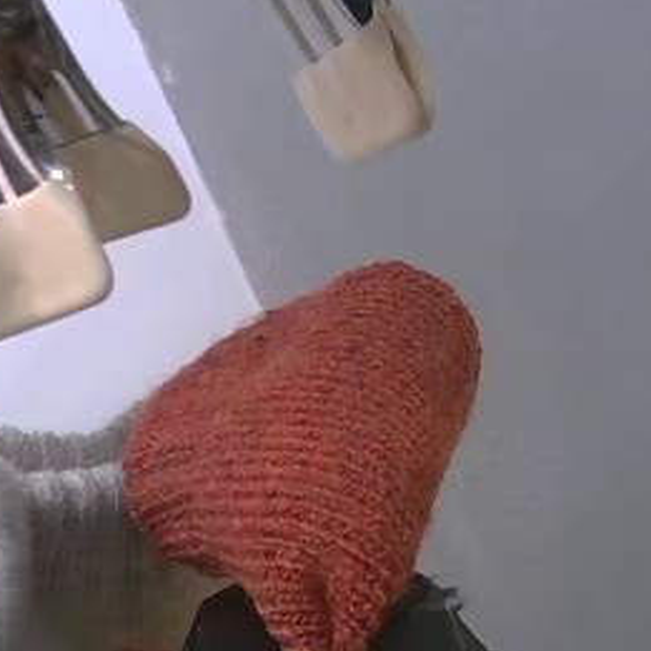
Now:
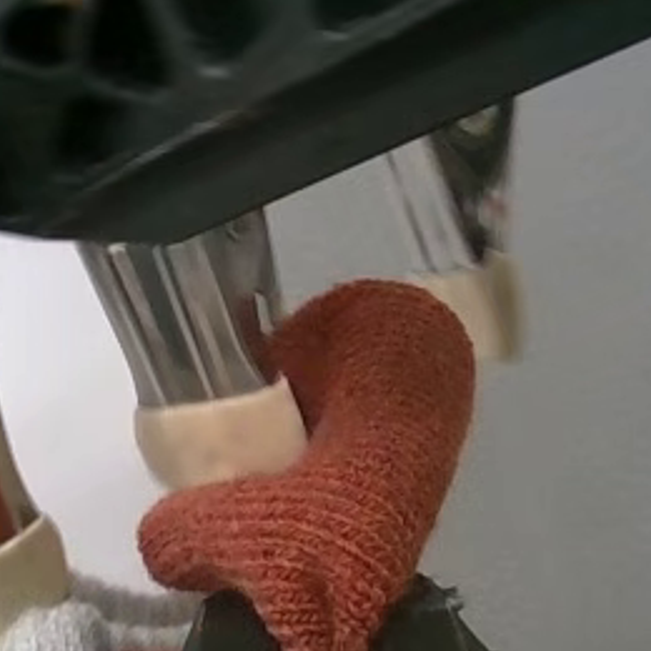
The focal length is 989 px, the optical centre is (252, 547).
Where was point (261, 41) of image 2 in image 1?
out of view
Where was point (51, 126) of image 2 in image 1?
out of view
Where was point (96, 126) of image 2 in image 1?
out of view
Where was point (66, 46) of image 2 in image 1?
out of view
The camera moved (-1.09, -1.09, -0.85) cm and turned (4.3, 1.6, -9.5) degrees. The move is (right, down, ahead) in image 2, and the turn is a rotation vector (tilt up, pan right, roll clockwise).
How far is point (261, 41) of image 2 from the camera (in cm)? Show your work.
Match in image 1: out of view, so can't triangulate
Depth ≈ 6.3 cm
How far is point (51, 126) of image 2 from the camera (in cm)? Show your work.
Match in image 1: out of view, so can't triangulate
Depth ≈ 7.2 cm
